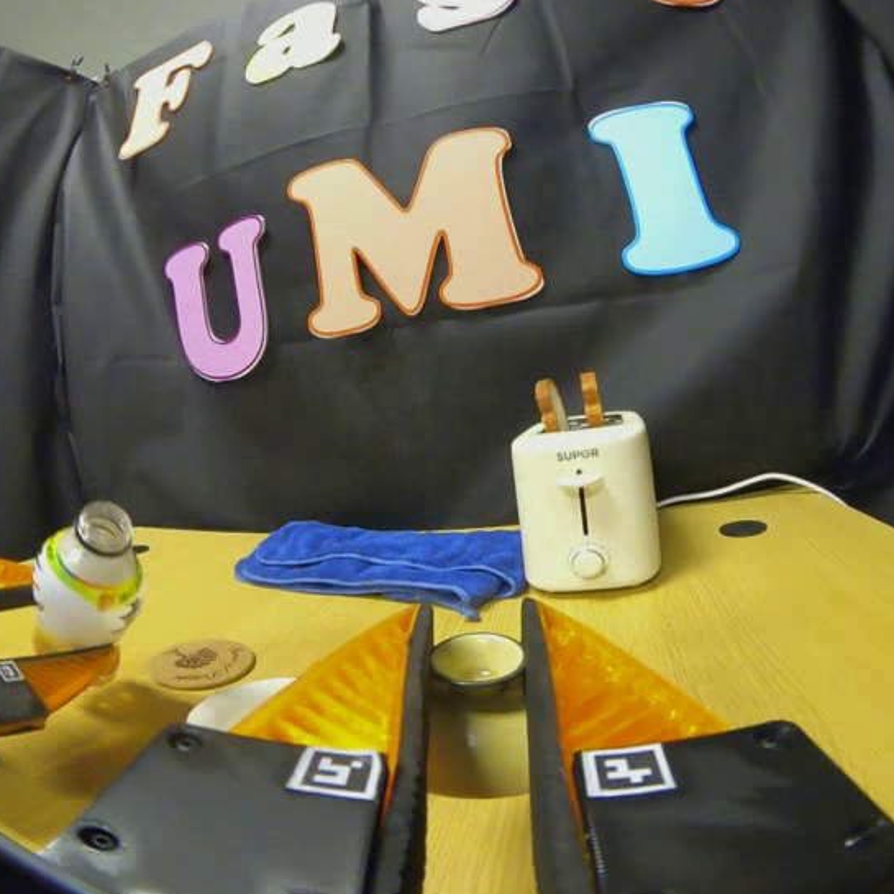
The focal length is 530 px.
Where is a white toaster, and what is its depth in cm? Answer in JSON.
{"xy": [584, 499], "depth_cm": 42.8}
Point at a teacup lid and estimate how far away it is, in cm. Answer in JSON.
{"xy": [478, 663], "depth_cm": 12.1}
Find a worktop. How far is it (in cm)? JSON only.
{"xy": [871, 663], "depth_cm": 20.7}
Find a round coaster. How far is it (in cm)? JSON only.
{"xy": [202, 665], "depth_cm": 31.7}
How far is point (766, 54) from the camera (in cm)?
61.8
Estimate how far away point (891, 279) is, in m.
0.521
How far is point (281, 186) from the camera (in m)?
0.872
